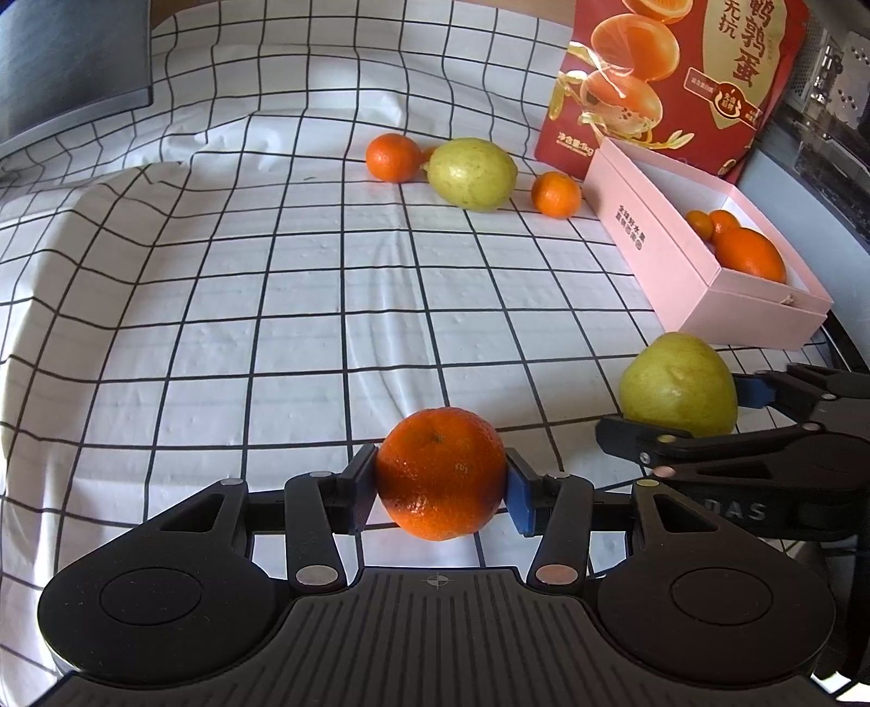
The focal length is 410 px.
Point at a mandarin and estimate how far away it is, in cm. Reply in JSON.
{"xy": [442, 462], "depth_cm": 12.1}
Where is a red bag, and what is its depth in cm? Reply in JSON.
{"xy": [687, 79], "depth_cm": 27.0}
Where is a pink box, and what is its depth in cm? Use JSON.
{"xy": [699, 298], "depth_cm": 21.8}
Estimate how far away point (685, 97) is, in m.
0.284
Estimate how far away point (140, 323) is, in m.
0.193
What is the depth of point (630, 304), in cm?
26.6
